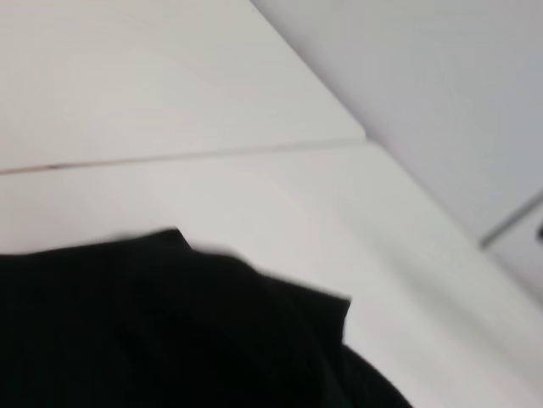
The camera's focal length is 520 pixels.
[request] How far away from the viewer does the white tabletop located at <213, 102> sit? (Unit: centimeters)
[reply] 50.0 centimeters
[request] How far away from the viewer does the point at <170, 36> sit? (Unit: centimeters)
[reply] 53.5 centimeters
[request] How far away from the viewer does the point at <428, 31> sit? (Unit: centimeters)
[reply] 60.1 centimeters
[request] How far away from the viewer does the pale wall located at <441, 85> sit? (Unit: centimeters)
[reply] 60.2 centimeters
[request] How far away from the viewer does the black shirt located at <170, 332> sit? (Unit: centimeters)
[reply] 28.8 centimeters
[request] How far away from the viewer does the point at <501, 189> sit? (Unit: centimeters)
[reply] 58.2 centimeters
[request] What's the camera's distance to the point at <63, 175>? (Unit: centimeters)
[reply] 33.0 centimeters
